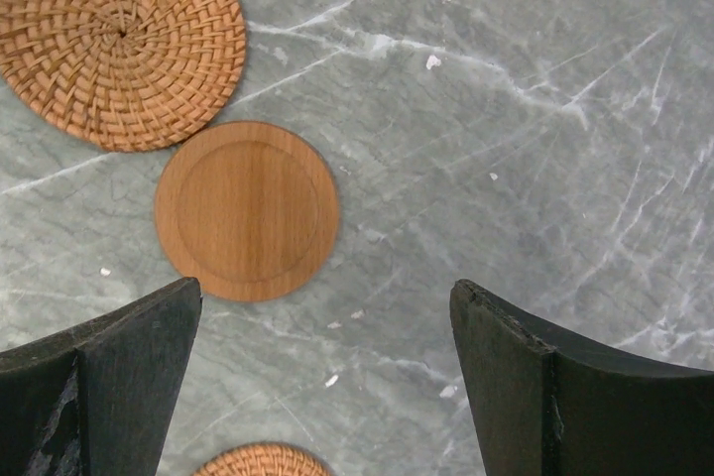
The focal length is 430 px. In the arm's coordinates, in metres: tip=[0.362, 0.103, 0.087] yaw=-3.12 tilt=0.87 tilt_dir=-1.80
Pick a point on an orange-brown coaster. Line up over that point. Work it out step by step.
Orange-brown coaster: at (247, 202)
Spot straight below the gripper: (288, 266)
Offset right in the image ≈ -0.021 m
Offset up in the image ≈ 0.032 m
Image right, in the arm's axes = (cos(yaw), sin(yaw)) = (cos(-3.12), sin(-3.12)) = (-1.000, -0.022)
Image up, in the arm's axes = (-sin(yaw), cos(yaw)) = (0.022, -1.000)
Move = offset right × image right + offset up × image up = -0.021 × (-1.000, -0.022) + 0.032 × (0.022, -1.000) = (0.022, -0.032) m
New position = tip + move = (0.362, 0.103) + (0.022, -0.032) = (0.384, 0.071) m
Distance to move = √(0.022² + (-0.032)²) = 0.039 m
Lined up before moving (within 0.02 m)? 0.039 ≥ 0.02, so no
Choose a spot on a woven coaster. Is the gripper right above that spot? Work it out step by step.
Woven coaster: at (121, 66)
Spot straight below the gripper: (288, 266)
Offset right in the image ≈ -0.077 m
Offset up in the image ≈ 0.093 m
Image right, in the arm's axes = (cos(yaw), sin(yaw)) = (cos(-3.12), sin(-3.12)) = (-1.000, -0.022)
Image up, in the arm's axes = (-sin(yaw), cos(yaw)) = (0.022, -1.000)
Move = offset right × image right + offset up × image up = -0.077 × (-1.000, -0.022) + 0.093 × (0.022, -1.000) = (0.079, -0.091) m
New position = tip + move = (0.362, 0.103) + (0.079, -0.091) = (0.441, 0.012) m
Distance to move = √(0.079² + (-0.091)²) = 0.121 m
Lined up (within 0.02 m)? 0.121 ≥ 0.02, so no
